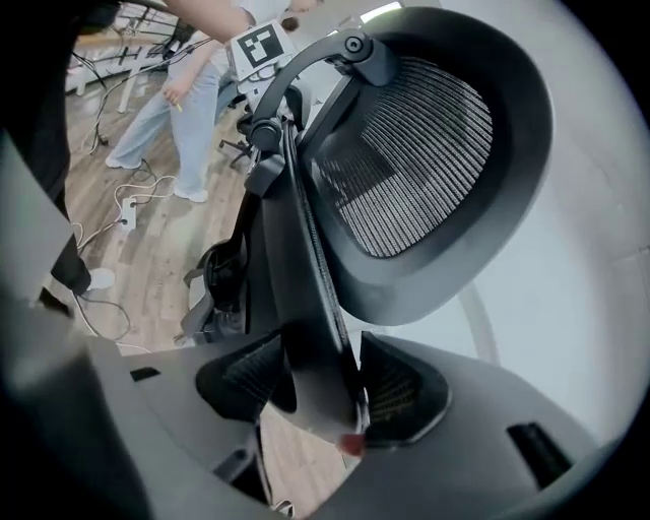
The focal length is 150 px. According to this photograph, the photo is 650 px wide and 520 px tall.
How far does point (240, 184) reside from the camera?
5.087 ft

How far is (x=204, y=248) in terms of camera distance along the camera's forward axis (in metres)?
0.963

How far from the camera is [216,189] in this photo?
4.096 ft

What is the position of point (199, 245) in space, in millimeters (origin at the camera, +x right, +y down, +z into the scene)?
(-927, -98, 940)

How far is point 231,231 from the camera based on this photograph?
1.219 meters

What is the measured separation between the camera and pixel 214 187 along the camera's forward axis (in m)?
1.234

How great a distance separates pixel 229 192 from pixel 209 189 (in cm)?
21.6

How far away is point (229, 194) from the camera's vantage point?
1360mm

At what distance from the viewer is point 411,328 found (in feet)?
4.516

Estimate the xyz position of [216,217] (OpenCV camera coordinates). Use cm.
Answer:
(-94.7, -35.5, 114.9)

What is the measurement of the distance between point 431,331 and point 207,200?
2.441 meters

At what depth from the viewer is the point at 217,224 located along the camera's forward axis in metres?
1.132

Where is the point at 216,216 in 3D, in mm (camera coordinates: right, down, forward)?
(-951, -366, 1153)

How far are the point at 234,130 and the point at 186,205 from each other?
1.920 meters

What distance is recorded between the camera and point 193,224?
94.9 cm
